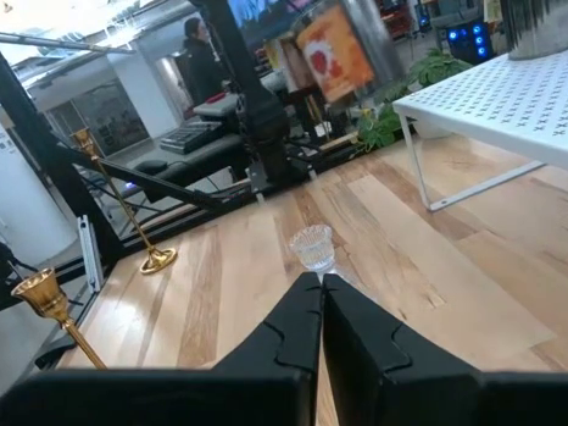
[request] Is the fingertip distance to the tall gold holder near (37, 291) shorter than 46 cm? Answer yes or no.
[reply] Yes.
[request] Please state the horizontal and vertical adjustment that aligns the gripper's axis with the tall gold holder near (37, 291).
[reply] Left by 19.3 cm, down by 9.5 cm.
